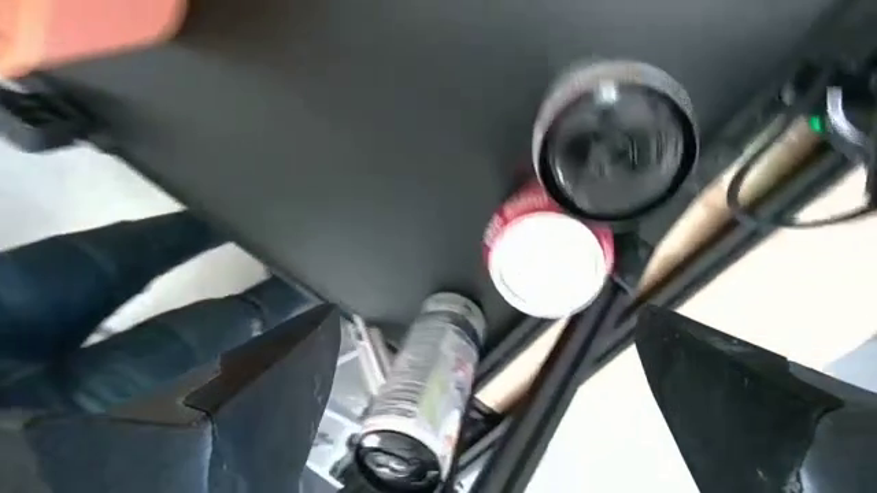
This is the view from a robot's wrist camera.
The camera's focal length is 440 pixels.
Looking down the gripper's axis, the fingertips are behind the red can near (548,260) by 11 cm.
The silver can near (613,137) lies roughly 9 cm from the fingertips.
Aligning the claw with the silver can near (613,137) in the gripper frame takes 5 cm to the right and 4 cm up.
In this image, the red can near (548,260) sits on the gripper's right.
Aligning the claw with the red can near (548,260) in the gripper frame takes 4 cm to the right and 3 cm down.
